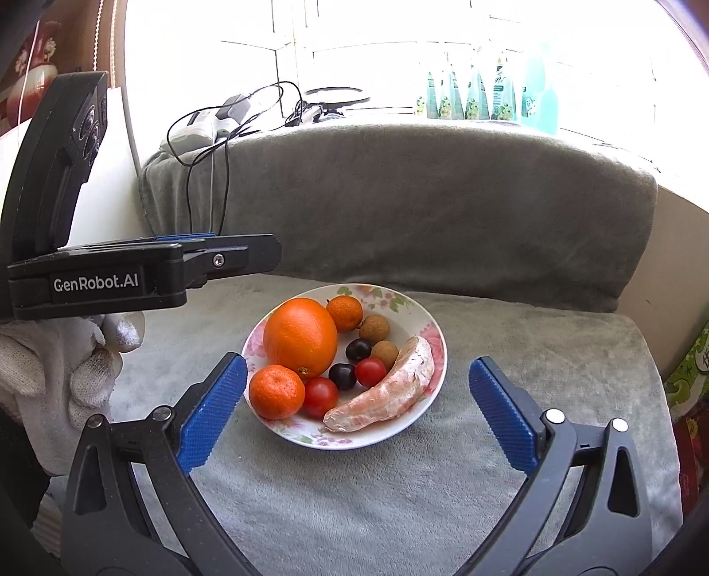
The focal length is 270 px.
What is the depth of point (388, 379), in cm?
17.9
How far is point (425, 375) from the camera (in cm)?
18.7
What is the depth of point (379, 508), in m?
0.137
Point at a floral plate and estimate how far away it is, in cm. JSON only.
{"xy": [407, 317], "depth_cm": 26.2}
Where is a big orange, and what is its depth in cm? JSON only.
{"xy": [299, 332], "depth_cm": 20.3}
